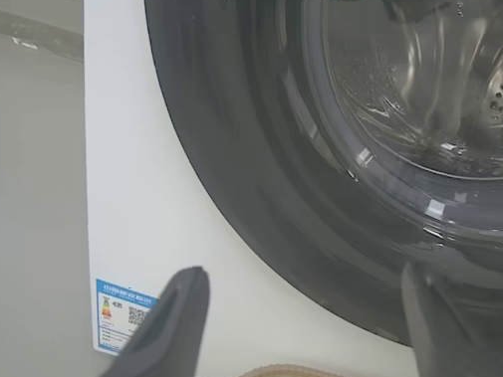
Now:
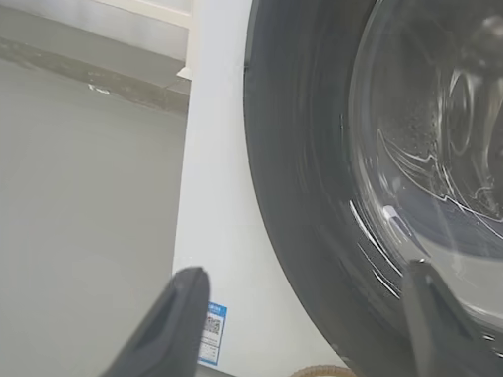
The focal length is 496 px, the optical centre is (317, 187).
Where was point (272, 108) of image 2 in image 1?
[191, 55]
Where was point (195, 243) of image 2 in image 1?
[115, 226]
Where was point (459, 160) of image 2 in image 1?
[428, 115]
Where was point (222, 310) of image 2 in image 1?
[147, 300]
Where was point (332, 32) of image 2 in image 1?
out of view
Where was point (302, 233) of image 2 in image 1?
[240, 214]
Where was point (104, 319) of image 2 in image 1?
[23, 313]
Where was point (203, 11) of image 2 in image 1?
out of view
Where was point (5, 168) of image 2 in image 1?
out of view
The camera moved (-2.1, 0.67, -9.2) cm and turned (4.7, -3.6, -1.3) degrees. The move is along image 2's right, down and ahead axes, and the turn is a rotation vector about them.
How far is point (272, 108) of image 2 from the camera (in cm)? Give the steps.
Match in image 1: (191, 55)
Lens distortion: small
Corrected for the turn = (191, 55) rotated by (-4.7, 3.6, 1.3) degrees = (228, 97)
Disparity in x = 228 - 272 = -44 px
Pixels from centre = 228 - 317 = -89 px
Depth = (focal length * move right - pixels from centre * move ahead) / disparity = (496 * (-2.1) - (-89) * (-9.2)) / (-44) = (-1041.6 - 818.8) / (-44) = -1860.4 / (-44) = 42.3 cm
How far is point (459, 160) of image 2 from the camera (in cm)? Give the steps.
Match in image 1: (428, 115)
Lens distortion: small
Corrected for the turn = (428, 115) rotated by (-4.7, 3.6, 1.3) degrees = (461, 158)
Disparity in x = 461 - 459 = 2 px, too small to triangulate
Estimated depth: about 46.7 cm
